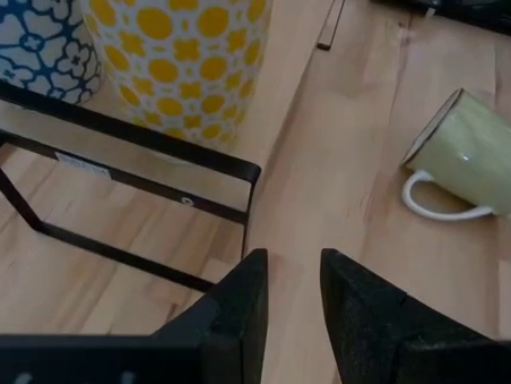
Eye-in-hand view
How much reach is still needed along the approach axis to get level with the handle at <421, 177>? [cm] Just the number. 27.4
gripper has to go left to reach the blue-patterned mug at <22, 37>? Yes
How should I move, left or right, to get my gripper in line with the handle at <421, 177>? right
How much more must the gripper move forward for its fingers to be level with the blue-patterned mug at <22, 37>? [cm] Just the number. 9.4
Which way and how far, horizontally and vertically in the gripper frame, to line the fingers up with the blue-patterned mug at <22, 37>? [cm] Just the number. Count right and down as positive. (-12.8, -7.2)
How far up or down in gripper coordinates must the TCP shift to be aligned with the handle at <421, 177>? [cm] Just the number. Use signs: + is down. 4.7
